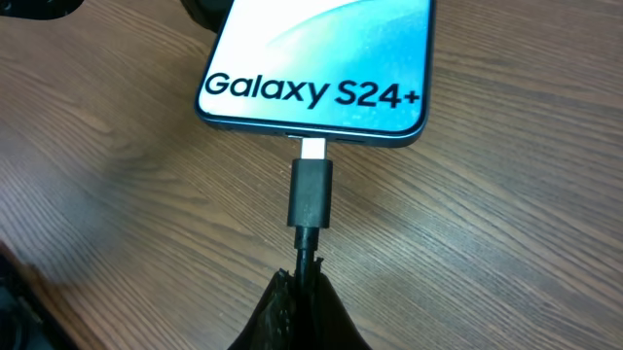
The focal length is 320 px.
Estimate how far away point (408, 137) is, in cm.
9.1
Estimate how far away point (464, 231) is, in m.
0.28
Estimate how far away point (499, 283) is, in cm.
25.9
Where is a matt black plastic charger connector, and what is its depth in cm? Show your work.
Position in the image: (312, 168)
Opposite edges: (302, 293), (315, 138)
Size in the image = √((315 − 302)² + (293 − 138)²) = 156 px
Real size ≈ 4.4 cm
Distance from the camera = focal length × real size / size in the image = 320 × 4.4 / 156 = 9.0 cm
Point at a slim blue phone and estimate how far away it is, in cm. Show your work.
Position in the image: (318, 69)
Opposite edges: (208, 63), (429, 74)
Size in the image = √((429 − 208)² + (74 − 63)²) = 221 px
Real size ≈ 7.2 cm
Distance from the camera = focal length × real size / size in the image = 320 × 7.2 / 221 = 10.4 cm
